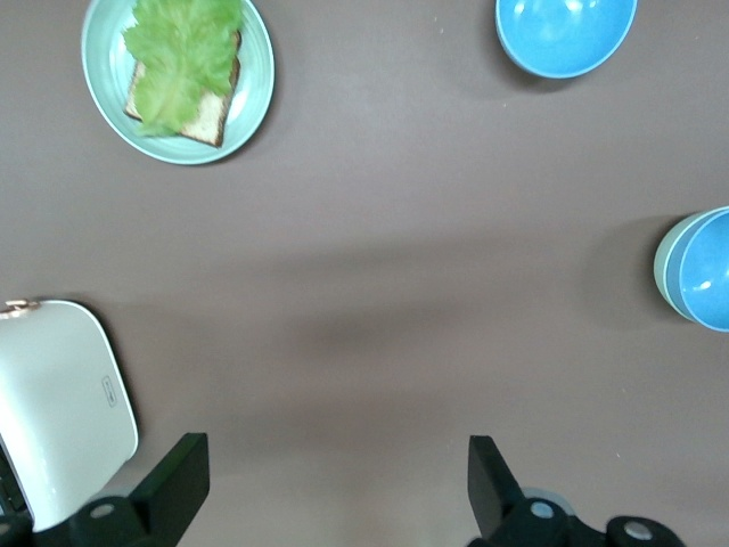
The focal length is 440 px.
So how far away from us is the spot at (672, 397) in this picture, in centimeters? Around 57.7 centimeters
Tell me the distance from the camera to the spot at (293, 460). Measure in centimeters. Around 60.3 centimeters
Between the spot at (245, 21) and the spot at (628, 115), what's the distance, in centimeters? Around 43.1 centimeters
